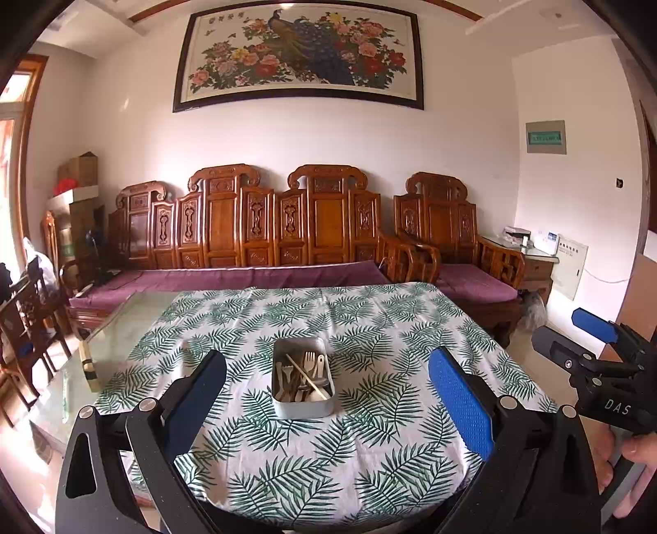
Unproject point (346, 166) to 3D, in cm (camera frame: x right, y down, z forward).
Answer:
(12.1, -74.0, 153.6)

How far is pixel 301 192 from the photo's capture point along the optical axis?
5.102 feet

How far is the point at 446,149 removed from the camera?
61.42 inches

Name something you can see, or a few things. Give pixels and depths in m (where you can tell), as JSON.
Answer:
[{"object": "rectangular grey metal tin", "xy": [303, 405], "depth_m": 0.418}, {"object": "framed peacock painting", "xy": [299, 58]}]

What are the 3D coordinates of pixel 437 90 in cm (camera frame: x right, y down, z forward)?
(83.2, -143.5, 138.4)

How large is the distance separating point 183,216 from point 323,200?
3.166 ft

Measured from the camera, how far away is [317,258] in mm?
1626

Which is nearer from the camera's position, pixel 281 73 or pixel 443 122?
pixel 281 73

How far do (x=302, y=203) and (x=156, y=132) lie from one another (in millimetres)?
1275

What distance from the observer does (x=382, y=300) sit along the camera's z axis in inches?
36.23

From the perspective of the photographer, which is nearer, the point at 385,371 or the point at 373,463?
the point at 373,463

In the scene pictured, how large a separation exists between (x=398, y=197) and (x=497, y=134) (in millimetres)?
1173

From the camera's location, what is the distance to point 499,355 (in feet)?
1.928

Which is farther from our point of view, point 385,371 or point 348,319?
point 348,319

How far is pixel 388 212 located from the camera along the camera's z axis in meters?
1.687

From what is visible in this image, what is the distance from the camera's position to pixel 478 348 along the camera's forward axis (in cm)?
62.8

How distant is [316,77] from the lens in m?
1.299

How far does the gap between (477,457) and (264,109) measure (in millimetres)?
1927
